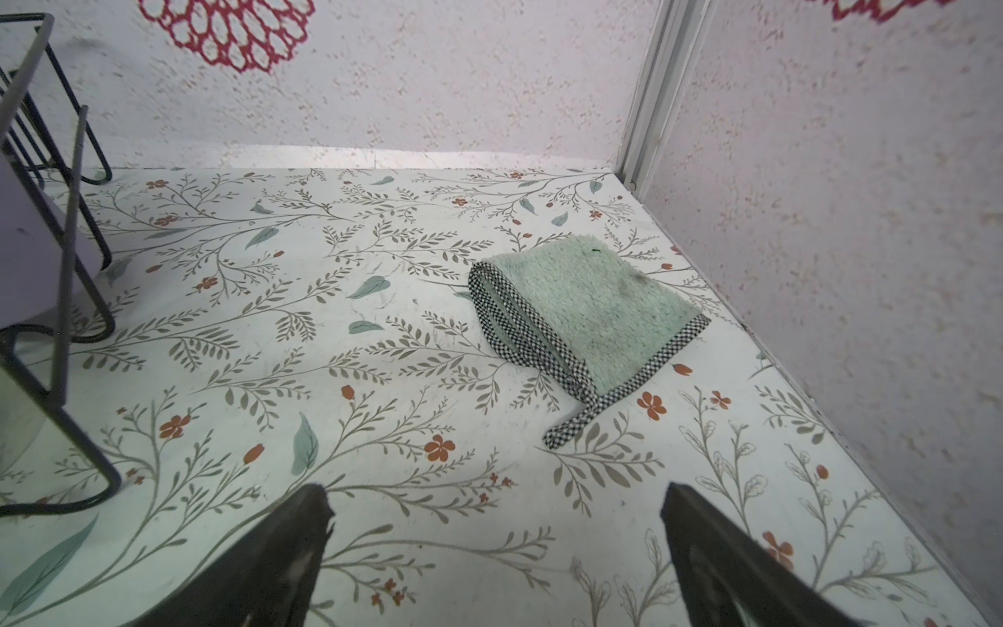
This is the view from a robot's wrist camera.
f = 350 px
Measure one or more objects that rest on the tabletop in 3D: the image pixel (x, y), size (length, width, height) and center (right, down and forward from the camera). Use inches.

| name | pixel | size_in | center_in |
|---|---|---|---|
| green cloth | [572, 309] | [4.8, 4.8, 1.0] | [2.1, -0.1, 9.8] |

